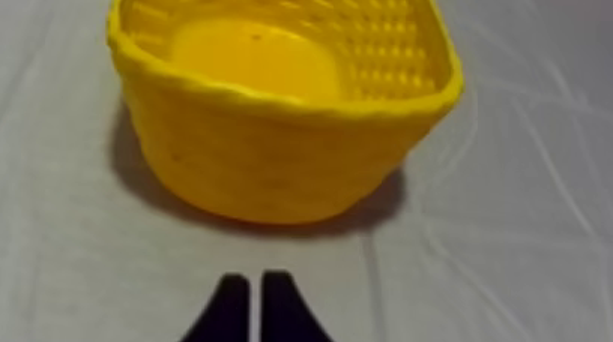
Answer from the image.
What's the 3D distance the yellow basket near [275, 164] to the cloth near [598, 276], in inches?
10.4 in.
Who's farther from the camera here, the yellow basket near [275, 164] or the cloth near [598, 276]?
The cloth.
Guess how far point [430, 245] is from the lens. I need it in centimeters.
35.6 cm.
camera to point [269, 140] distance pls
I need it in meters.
0.258 m.
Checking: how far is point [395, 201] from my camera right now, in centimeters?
37.2 cm.
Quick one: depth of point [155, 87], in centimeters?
24.3 cm.
